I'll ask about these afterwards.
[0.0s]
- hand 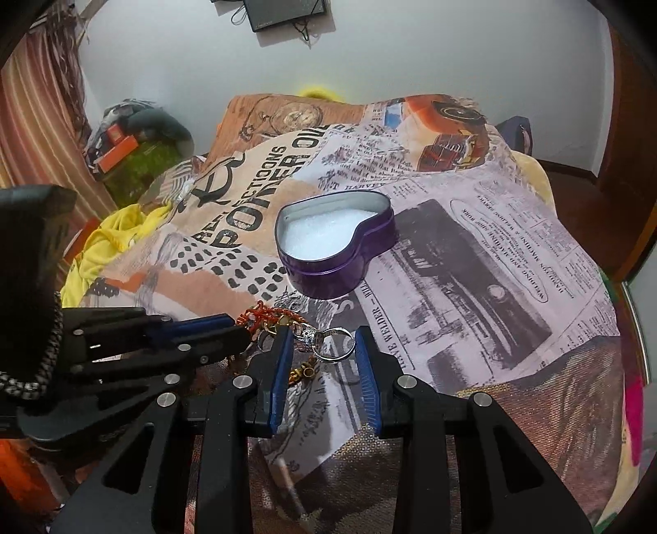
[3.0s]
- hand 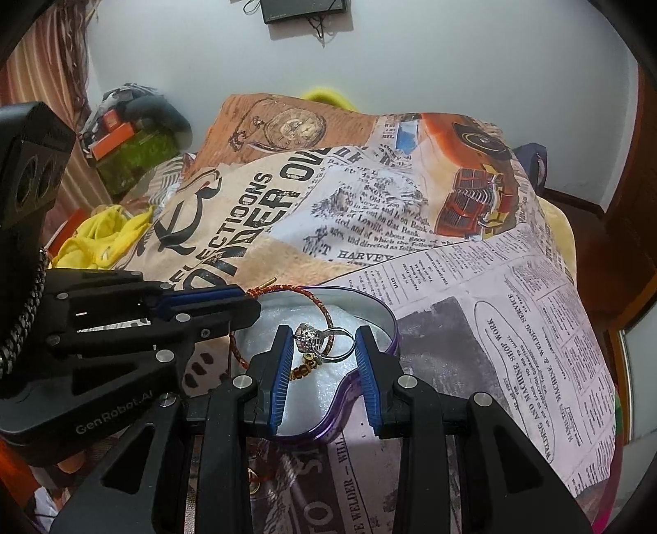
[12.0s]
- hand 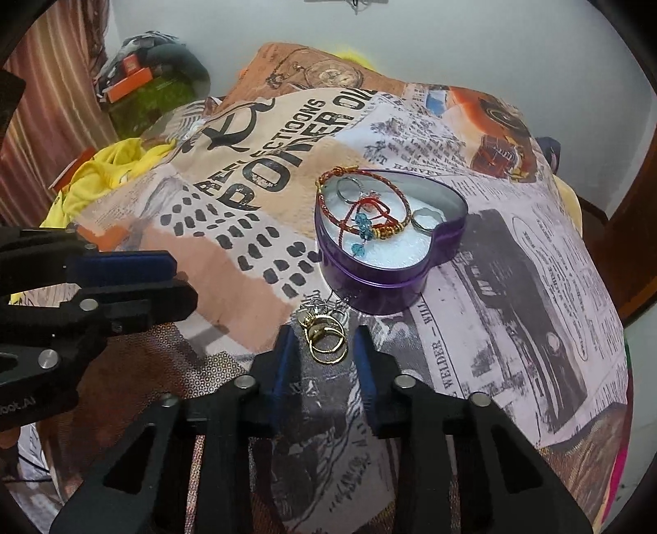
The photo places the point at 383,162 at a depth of 22.7 centimeters.
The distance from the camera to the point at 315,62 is 43.9 centimeters.
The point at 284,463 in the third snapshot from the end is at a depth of 9.9 centimeters.
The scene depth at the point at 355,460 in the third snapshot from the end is 9.8 centimeters.
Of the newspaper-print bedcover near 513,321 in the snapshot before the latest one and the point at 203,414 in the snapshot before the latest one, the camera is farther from the newspaper-print bedcover near 513,321 in the snapshot before the latest one.
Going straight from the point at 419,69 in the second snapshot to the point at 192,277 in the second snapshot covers 131.3 centimeters.
